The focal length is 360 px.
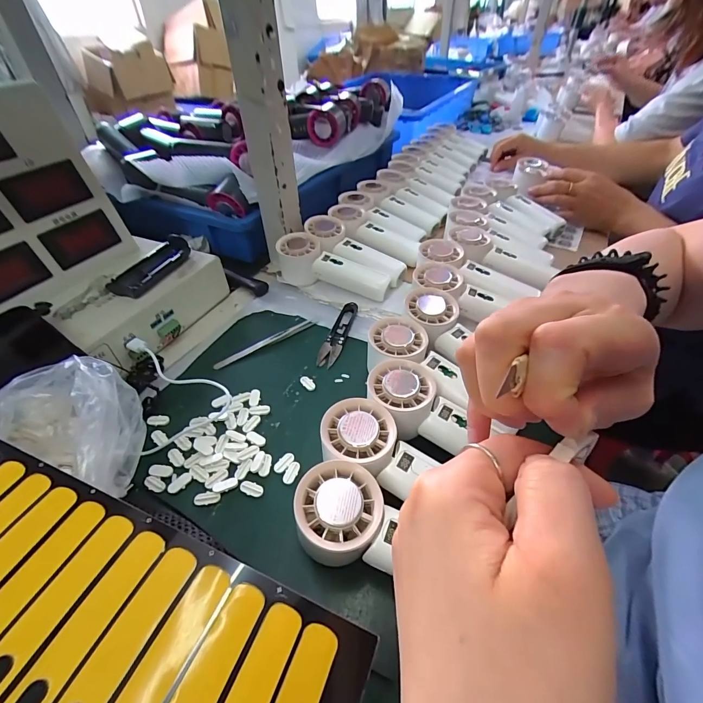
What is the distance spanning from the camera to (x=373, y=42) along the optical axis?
4.400 ft

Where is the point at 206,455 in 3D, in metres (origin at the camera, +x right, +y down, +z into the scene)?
(-0.127, 0.092, 0.317)

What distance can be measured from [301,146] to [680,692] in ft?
2.408

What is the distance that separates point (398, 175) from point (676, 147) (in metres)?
0.565

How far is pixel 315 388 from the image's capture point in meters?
0.376

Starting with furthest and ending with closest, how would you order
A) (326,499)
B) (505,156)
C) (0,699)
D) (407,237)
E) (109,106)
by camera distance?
(109,106)
(505,156)
(407,237)
(326,499)
(0,699)

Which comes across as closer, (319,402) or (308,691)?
(308,691)

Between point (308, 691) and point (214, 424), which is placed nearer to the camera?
point (308, 691)

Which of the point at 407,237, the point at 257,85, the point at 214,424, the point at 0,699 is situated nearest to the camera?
the point at 0,699

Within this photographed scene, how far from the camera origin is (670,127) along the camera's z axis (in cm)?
75.7

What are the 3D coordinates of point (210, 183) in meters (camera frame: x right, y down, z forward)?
(-0.208, -0.247, 0.532)

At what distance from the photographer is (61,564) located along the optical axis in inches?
6.97

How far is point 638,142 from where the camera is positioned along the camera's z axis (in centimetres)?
75.5

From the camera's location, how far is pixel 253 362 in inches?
15.76

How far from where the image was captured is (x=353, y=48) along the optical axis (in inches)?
51.31

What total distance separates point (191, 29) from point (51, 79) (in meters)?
2.087

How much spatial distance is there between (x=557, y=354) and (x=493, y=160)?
0.871m

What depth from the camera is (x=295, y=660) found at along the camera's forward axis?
0.162 meters

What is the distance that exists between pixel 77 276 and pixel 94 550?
35.6 cm

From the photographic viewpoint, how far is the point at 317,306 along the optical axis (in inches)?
18.57

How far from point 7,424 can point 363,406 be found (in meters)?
0.265

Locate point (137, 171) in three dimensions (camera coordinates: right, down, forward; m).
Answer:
(-0.313, -0.264, 0.529)

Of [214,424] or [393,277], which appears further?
[393,277]
